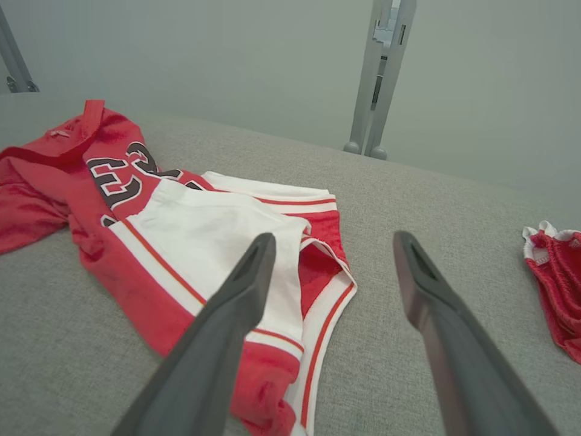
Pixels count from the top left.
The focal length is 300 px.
| the surface at column 347, row 375 z distance from camera | 8 inches |
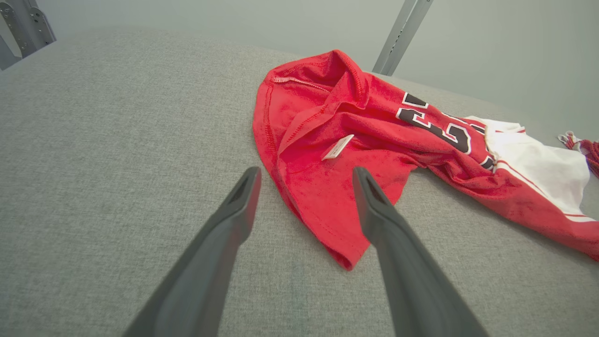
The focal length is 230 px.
| the surface at column 129, row 65 z distance from camera | 11 inches |
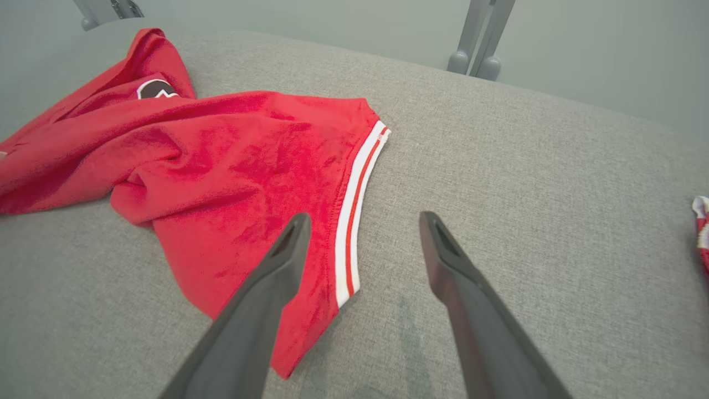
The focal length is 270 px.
| the surface at column 362, row 242 z distance from camera | 8 inches |
